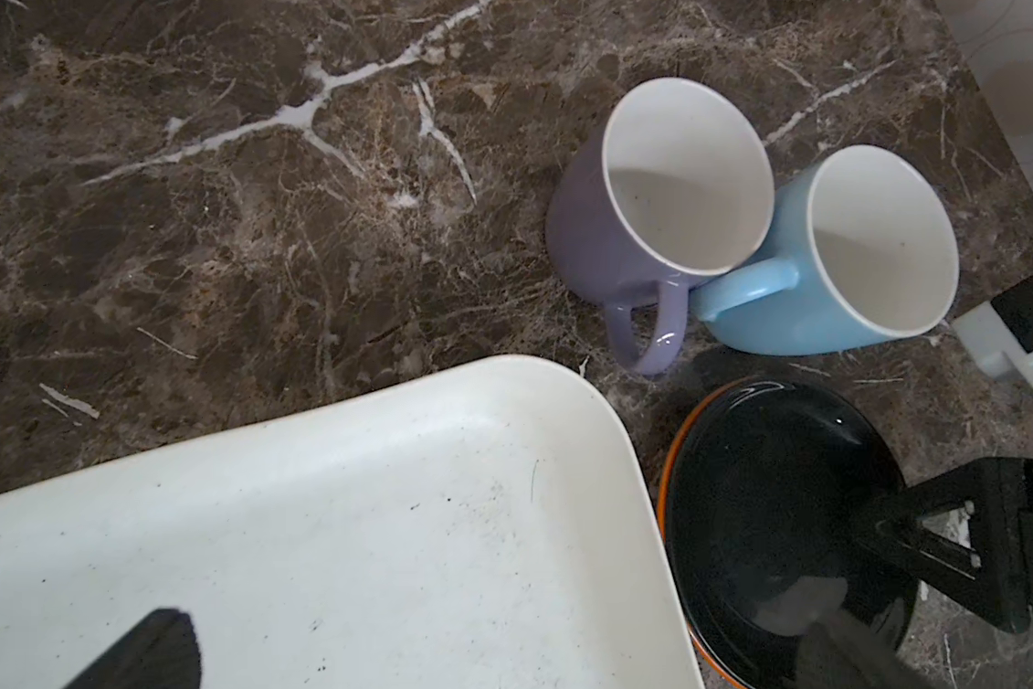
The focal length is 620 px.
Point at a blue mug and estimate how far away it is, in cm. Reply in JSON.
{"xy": [853, 261], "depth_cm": 32.3}
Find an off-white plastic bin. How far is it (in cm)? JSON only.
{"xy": [293, 556], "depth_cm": 26.8}
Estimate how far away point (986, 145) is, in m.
0.461
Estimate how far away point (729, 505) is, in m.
0.325
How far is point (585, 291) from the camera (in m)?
0.323
